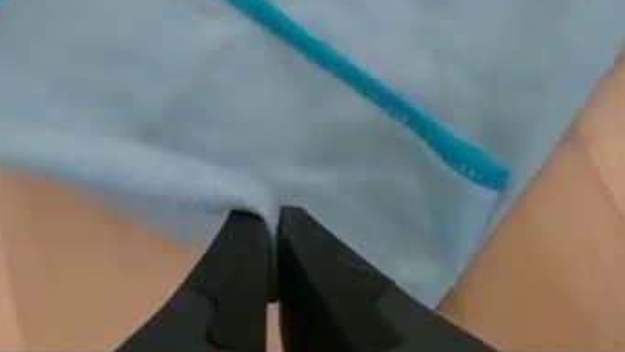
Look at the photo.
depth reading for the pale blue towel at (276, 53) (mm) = 192
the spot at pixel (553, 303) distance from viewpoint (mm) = 170
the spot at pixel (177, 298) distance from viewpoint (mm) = 70
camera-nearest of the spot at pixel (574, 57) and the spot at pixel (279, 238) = spot at pixel (279, 238)
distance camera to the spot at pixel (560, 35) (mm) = 176
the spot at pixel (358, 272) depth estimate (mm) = 80
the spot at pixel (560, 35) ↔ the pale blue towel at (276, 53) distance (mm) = 83
